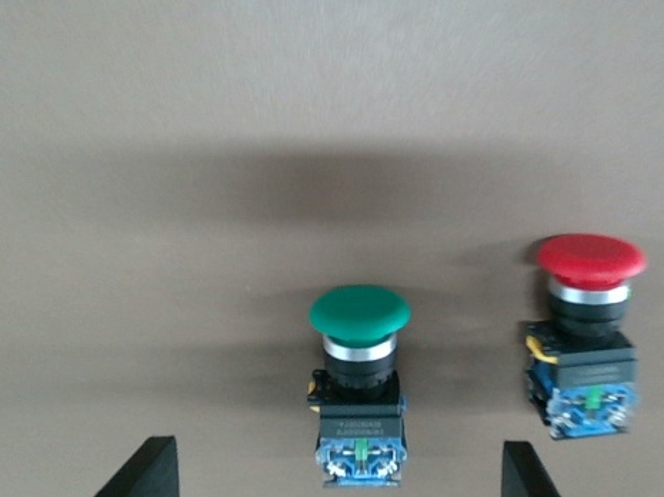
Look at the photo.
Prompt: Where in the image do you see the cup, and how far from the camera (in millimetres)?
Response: not in view

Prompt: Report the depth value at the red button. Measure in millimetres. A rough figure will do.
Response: approximately 205mm

